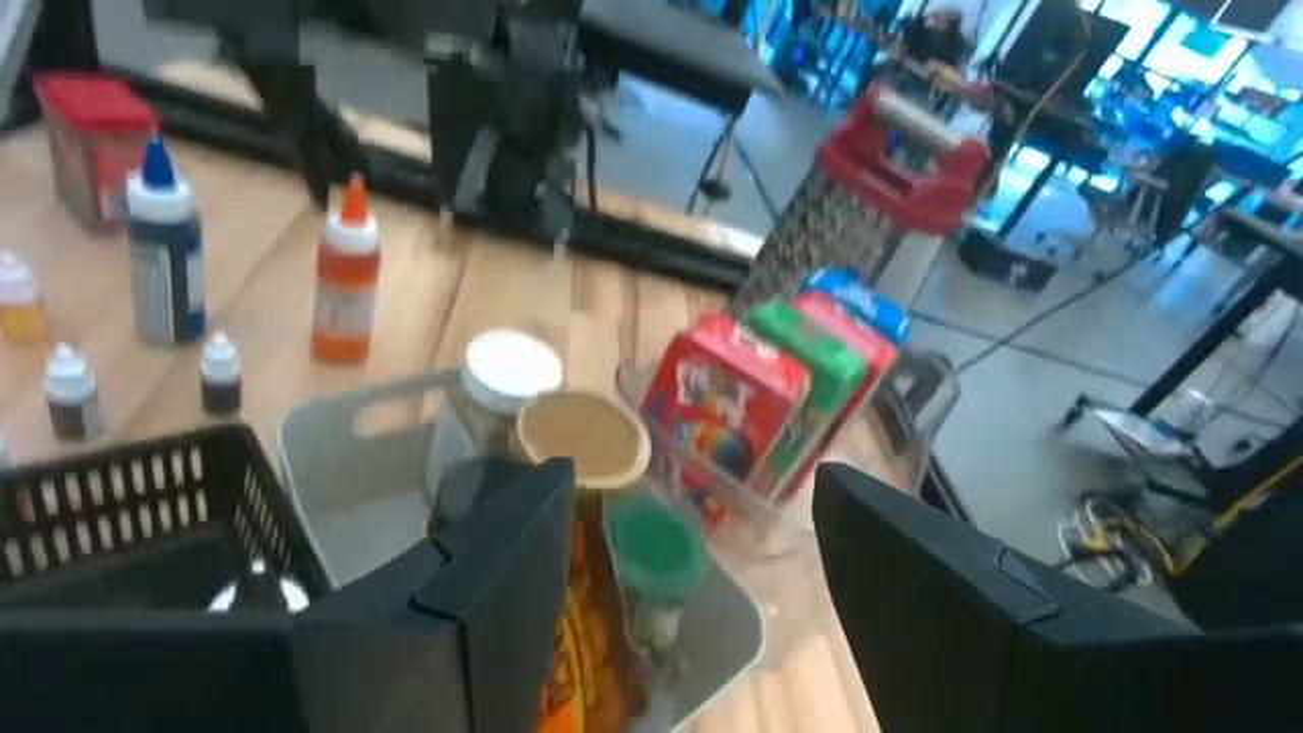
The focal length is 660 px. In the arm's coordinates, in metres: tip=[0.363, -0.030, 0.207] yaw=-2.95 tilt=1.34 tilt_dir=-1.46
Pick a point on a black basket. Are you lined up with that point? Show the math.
Black basket: pixel (137, 522)
Where the gripper would land if it went straight down: below the picture
Offset right in the picture ≈ -0.171 m
Offset up in the picture ≈ 0.115 m
Picture right, in the arm's axes = (cos(yaw), sin(yaw)) = (cos(-2.95), sin(-2.95)) = (-0.982, -0.190)
Picture up, in the arm's axes = (-sin(yaw), cos(yaw)) = (0.190, -0.982)
Move = offset right × picture right + offset up × picture up = -0.171 × (-0.982, -0.190) + 0.115 × (0.190, -0.982) = (0.190, -0.080) m
Goal = tip + move = (0.363, -0.030) + (0.190, -0.080) = (0.553, -0.110) m
Length of the move = √(0.190² + (-0.080)²) = 0.206 m
Lined up (within 0.02 m)? 0.206 ≥ 0.02, so no
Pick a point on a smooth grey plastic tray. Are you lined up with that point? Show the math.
Smooth grey plastic tray: pixel (355, 467)
Where the gripper would land if it went straight down: below the picture
Offset right in the picture ≈ -0.095 m
Offset up in the picture ≈ 0.156 m
Picture right, in the arm's axes = (cos(yaw), sin(yaw)) = (cos(-2.95), sin(-2.95)) = (-0.982, -0.190)
Picture up, in the arm's axes = (-sin(yaw), cos(yaw)) = (0.190, -0.982)
Move = offset right × picture right + offset up × picture up = -0.095 × (-0.982, -0.190) + 0.156 × (0.190, -0.982) = (0.123, -0.135) m
Goal = tip + move = (0.363, -0.030) + (0.123, -0.135) = (0.486, -0.165) m
Length of the move = √(0.123² + (-0.135)²) = 0.183 m
Lined up (within 0.02 m)? 0.183 ≥ 0.02, so no
